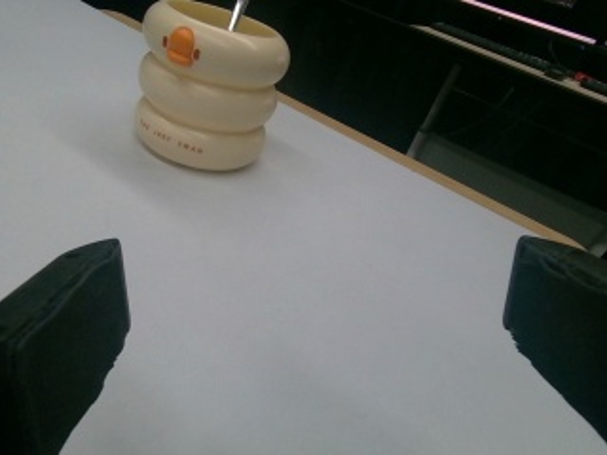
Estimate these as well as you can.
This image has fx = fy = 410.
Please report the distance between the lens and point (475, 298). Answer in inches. The camera is 11.2 inches from point (475, 298).
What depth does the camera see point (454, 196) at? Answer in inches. Somewhere near 16.9 inches.
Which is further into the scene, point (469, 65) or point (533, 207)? It would be point (533, 207).
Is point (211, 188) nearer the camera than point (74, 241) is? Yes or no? No.
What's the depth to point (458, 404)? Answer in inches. The depth is 8.0 inches.
